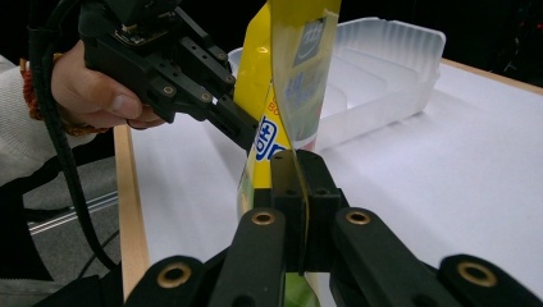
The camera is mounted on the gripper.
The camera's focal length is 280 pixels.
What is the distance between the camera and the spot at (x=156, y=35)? 181 millimetres
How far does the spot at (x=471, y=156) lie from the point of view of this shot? 291 millimetres
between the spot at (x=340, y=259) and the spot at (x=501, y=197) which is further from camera the spot at (x=501, y=197)
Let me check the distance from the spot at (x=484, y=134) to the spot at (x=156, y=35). 351 millimetres
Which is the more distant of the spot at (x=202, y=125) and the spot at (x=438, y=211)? the spot at (x=202, y=125)
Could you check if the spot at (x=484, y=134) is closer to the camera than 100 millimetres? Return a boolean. false
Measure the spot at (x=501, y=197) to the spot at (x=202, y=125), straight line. 339 millimetres
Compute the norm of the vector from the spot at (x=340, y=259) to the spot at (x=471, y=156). 292 millimetres
